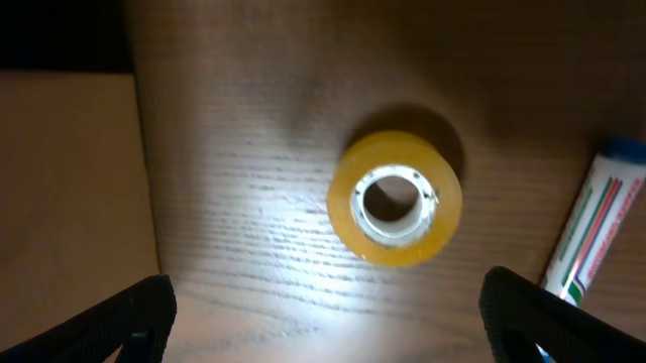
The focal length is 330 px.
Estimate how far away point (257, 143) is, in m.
0.151
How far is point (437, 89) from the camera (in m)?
0.133
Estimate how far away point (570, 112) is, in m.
0.129
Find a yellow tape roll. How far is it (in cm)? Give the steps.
Pixel: (389, 154)
Edges: (346, 153), (440, 247)
Size in pixels = √((440 − 346)² + (247 − 153)²) = 133 px
Physical size ≈ 5.5 cm
Depth = focal length × physical size / size in pixels = 330 × 5.5 / 133 = 13.6 cm
